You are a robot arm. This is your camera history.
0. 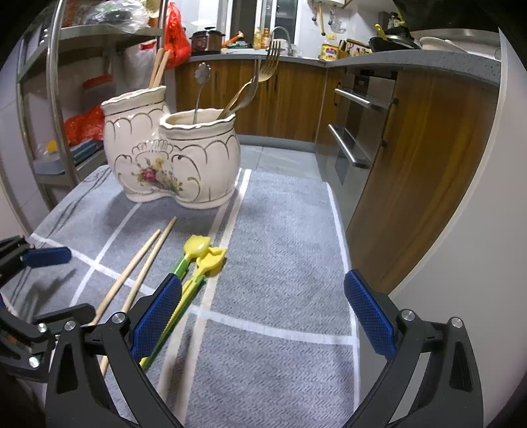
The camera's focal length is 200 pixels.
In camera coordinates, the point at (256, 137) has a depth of 161 centimeters.
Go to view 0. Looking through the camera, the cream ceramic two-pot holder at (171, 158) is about 17 centimeters away.
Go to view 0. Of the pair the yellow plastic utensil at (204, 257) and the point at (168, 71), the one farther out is the point at (168, 71).
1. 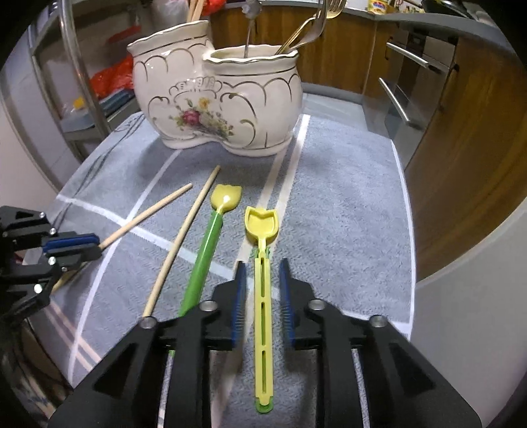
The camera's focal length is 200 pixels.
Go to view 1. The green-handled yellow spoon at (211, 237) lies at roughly 14 centimeters from the camera.
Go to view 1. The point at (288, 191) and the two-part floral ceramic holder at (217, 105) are 9 centimeters apart.
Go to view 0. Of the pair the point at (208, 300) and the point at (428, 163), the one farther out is the point at (428, 163).
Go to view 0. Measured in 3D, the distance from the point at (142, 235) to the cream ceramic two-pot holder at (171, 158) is 9 centimeters.
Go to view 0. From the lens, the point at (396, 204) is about 42 centimeters away.
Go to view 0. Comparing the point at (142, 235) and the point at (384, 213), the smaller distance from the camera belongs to the point at (142, 235).
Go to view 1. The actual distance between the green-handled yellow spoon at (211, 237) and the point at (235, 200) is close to 4 centimeters.
